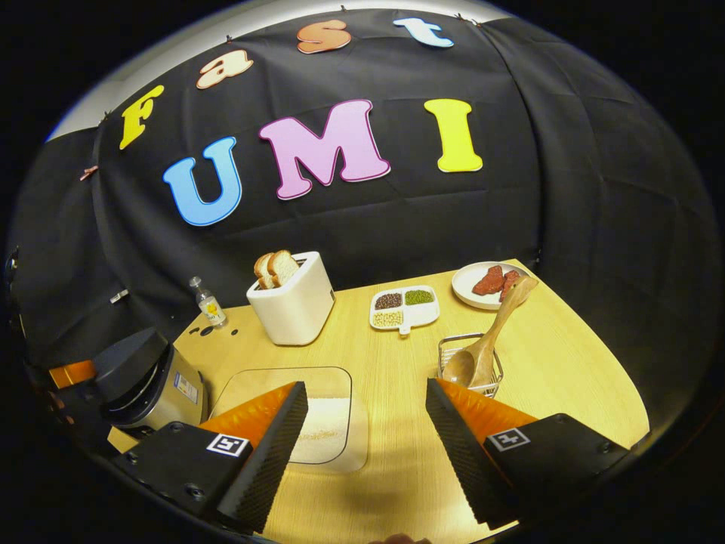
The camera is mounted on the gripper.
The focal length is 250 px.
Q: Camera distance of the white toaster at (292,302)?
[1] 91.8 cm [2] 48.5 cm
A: [2]
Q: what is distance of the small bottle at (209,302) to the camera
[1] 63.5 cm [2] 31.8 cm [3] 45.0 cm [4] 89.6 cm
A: [1]
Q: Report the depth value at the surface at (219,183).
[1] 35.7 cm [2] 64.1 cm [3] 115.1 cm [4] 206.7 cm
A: [2]
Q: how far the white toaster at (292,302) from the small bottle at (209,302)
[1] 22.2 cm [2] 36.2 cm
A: [2]
